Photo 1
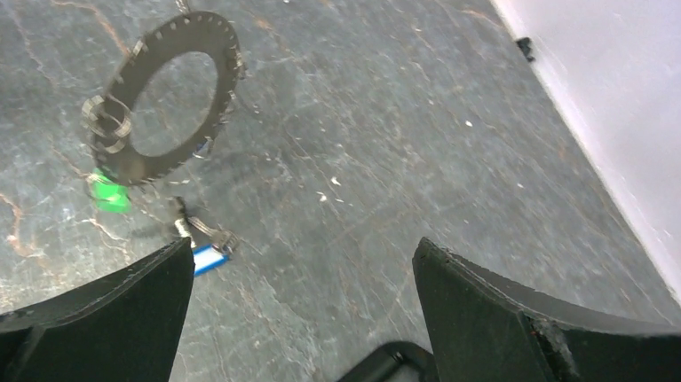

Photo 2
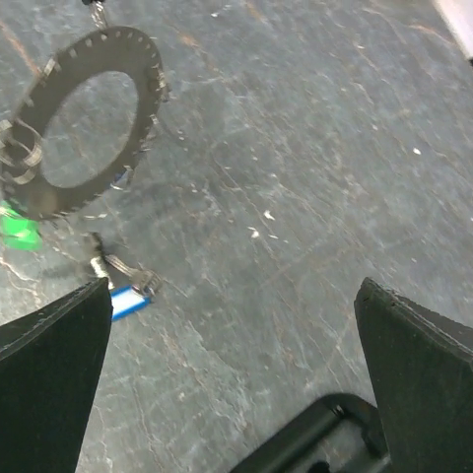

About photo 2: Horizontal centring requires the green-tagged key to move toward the right.
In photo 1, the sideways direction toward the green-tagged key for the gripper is left.
